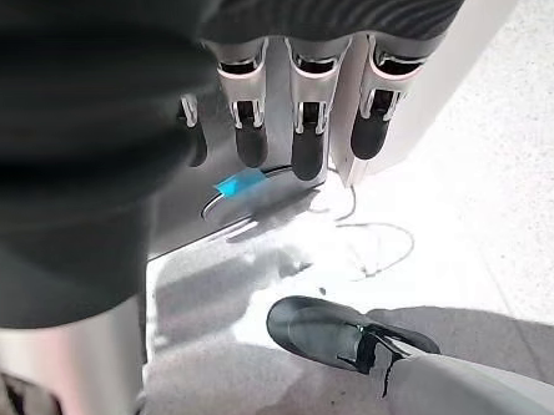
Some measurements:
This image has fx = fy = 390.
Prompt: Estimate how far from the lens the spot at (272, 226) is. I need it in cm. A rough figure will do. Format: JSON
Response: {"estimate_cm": 55}

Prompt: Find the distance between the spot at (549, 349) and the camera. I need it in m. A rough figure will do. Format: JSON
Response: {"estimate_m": 0.48}

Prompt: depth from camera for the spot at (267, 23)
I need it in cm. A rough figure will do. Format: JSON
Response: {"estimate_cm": 8}

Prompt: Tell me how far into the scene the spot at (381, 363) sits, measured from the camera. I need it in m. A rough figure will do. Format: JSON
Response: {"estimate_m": 0.39}

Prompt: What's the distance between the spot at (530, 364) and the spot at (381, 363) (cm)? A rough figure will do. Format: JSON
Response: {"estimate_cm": 23}

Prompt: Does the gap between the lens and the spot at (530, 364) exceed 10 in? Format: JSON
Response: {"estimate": true}

